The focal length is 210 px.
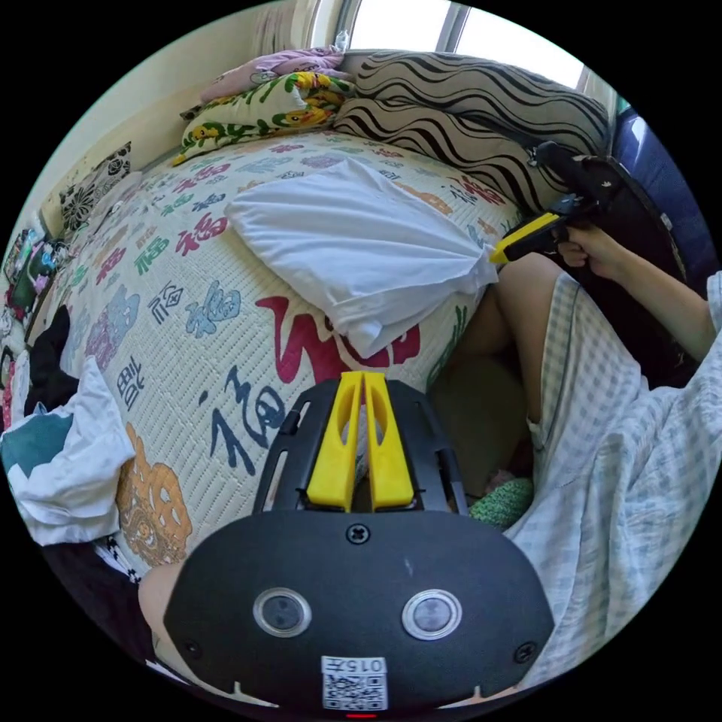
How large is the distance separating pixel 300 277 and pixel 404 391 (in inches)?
6.92

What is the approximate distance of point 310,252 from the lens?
0.727 feet

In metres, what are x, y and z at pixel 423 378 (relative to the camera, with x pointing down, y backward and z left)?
(0.011, -0.236, -0.069)

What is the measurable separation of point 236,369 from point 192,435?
3.24 inches

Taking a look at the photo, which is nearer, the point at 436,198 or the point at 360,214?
the point at 360,214

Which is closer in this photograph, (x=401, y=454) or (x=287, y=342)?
(x=401, y=454)

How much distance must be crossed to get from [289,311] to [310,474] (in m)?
0.19

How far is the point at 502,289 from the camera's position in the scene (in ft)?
0.95

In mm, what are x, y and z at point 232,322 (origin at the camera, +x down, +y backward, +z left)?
(-51, -203, 144)

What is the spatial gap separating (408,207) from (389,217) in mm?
62

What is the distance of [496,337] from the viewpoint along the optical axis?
366 millimetres

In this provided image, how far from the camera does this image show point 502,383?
2.274 ft

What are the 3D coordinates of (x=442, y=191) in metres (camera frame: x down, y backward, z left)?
(-0.407, -0.361, -0.184)

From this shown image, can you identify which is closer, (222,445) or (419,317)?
(222,445)

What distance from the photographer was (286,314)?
0.700 ft

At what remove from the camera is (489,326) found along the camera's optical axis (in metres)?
0.36

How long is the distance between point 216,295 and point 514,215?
734 millimetres

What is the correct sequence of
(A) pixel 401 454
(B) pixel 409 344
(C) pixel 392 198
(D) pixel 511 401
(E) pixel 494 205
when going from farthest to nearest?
1. (D) pixel 511 401
2. (E) pixel 494 205
3. (C) pixel 392 198
4. (B) pixel 409 344
5. (A) pixel 401 454

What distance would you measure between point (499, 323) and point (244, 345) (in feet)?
1.34

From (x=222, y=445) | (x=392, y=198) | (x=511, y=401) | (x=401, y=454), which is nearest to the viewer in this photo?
(x=401, y=454)

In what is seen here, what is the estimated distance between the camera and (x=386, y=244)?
9.54 inches

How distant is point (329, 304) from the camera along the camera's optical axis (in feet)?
0.67

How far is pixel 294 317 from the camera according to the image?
0.21m
